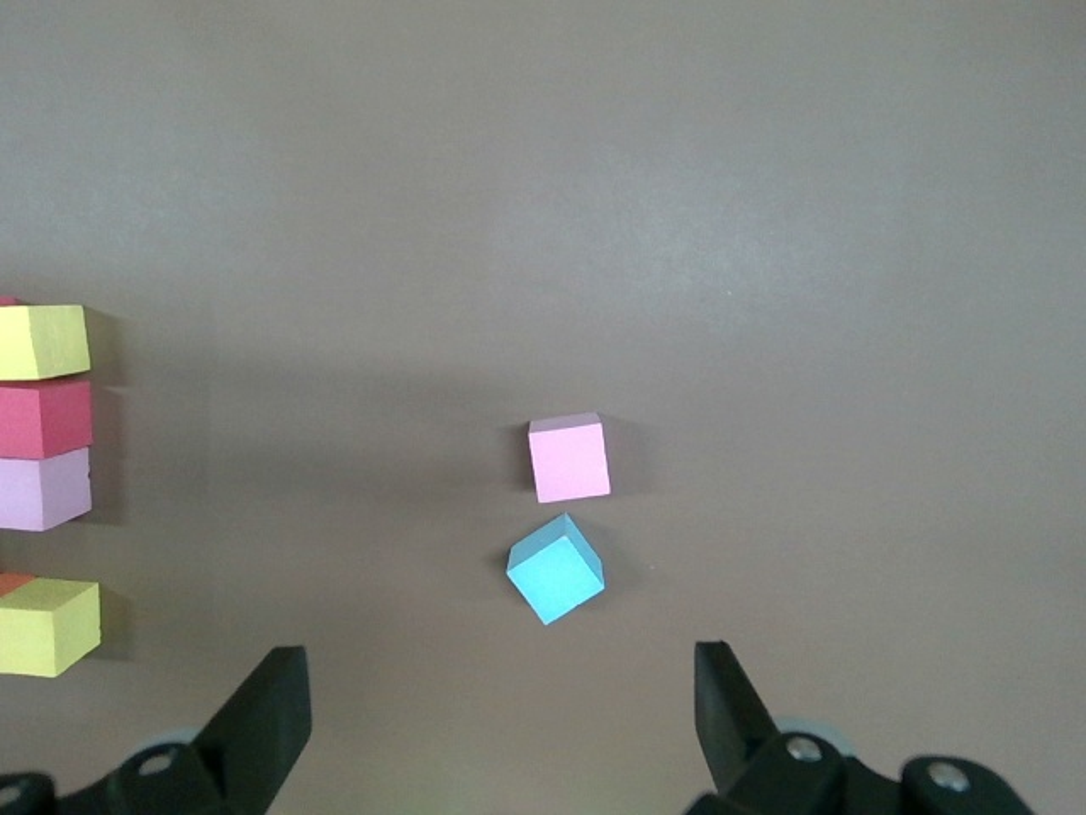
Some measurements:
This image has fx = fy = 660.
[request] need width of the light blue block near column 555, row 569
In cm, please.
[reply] Around 7.0 cm.
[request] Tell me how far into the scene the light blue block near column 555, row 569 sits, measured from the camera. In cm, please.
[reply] Around 55.3 cm.
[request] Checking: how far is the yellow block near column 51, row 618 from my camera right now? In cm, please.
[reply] Around 57.0 cm.
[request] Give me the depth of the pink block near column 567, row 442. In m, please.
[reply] Around 0.530 m.
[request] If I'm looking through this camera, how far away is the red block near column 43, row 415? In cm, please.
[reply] Around 53.7 cm.
